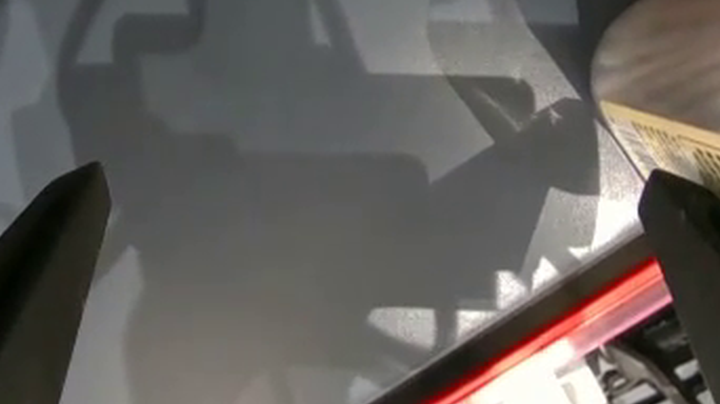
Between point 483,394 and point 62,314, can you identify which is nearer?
point 62,314

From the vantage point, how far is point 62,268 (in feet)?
0.340

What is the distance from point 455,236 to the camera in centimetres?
17.4

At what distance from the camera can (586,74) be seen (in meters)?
0.165

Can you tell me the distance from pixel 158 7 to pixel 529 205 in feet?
0.325

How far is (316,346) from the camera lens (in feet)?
0.594

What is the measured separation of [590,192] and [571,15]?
4.3 centimetres

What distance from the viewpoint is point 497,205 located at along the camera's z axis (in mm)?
172

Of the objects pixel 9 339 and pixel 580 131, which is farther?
pixel 580 131

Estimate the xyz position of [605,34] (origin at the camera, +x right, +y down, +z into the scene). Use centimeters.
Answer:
(5.5, -3.8, 16.2)

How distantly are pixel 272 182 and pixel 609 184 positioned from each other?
8.3 cm

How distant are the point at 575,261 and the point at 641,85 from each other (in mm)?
59

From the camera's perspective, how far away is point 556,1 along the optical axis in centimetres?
15.9

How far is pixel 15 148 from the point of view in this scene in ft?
0.540

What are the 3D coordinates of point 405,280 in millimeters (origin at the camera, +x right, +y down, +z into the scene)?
(11, 20, 177)

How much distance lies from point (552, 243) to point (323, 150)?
63mm

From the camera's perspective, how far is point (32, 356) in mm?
91

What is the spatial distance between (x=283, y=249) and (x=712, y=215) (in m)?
0.096

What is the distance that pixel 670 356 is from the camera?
2.645ft

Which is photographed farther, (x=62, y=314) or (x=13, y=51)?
(x=13, y=51)

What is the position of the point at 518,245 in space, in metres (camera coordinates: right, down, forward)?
(0.039, 0.011, 0.176)
